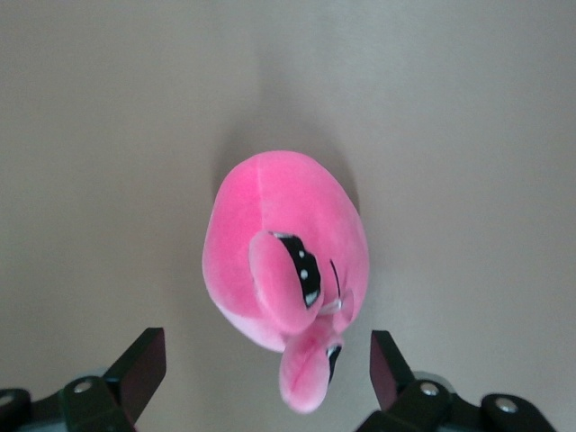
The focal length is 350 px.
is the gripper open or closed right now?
open
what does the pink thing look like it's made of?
soft, fuzzy fabric
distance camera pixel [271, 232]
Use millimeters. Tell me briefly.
206 mm or so.
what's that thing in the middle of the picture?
a pink stuffed animal
